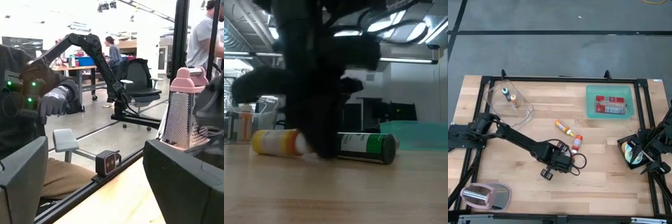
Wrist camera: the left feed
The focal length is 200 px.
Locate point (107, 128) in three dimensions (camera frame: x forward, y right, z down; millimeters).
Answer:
(3530, -94, 282)

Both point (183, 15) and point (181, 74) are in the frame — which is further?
point (183, 15)

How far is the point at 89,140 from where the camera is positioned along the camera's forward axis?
2.957 m

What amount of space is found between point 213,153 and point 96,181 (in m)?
0.239

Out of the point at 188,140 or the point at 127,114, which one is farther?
the point at 127,114

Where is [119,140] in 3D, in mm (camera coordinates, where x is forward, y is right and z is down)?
(3016, 91, 412)

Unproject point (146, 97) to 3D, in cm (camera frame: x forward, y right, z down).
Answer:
(346.2, 55.7, -23.2)

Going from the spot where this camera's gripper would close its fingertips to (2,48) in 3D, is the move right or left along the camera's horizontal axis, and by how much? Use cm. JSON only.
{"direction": "left", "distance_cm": 36.7}

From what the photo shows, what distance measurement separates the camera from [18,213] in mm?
64

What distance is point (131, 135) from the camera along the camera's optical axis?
3.201m

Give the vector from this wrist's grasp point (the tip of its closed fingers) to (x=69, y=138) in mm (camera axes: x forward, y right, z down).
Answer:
(685, -164, 88)

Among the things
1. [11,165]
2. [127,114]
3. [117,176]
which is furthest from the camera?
[127,114]

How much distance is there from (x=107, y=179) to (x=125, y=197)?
6.7 cm

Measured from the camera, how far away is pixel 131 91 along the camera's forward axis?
3.558m

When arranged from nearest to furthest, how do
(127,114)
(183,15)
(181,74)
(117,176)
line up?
(117,176) → (181,74) → (183,15) → (127,114)

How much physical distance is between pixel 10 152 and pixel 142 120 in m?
0.565

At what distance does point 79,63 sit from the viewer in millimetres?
4384

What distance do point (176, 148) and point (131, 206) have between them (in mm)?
320

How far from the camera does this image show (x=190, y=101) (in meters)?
0.629

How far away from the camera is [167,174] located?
0.085 metres

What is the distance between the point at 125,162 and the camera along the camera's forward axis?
54.4 centimetres

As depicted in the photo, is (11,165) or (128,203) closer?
(11,165)

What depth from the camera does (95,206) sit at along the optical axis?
1.267ft

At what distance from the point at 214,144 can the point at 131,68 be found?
337.4 cm

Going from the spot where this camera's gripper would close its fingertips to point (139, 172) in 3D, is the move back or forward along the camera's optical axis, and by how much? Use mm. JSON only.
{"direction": "forward", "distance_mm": 407}

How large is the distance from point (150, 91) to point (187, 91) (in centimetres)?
294.4

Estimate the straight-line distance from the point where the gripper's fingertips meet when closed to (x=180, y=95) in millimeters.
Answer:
571
